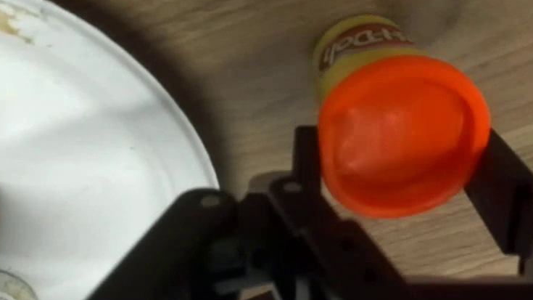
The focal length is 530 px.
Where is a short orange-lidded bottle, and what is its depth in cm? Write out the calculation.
Position in the image: (403, 114)
Endpoints: (318, 121), (487, 107)
Size in pixels = √((487 - 318)² + (121 - 107)²) = 170 px
Real size ≈ 4.8 cm
Distance = focal length · real size / size in pixels = 530 · 4.8 / 170 = 15.0 cm
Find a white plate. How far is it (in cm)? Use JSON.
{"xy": [17, 102], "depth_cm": 19.2}
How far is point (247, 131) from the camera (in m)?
0.21
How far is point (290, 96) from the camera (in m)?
0.20
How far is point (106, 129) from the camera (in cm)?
20.0
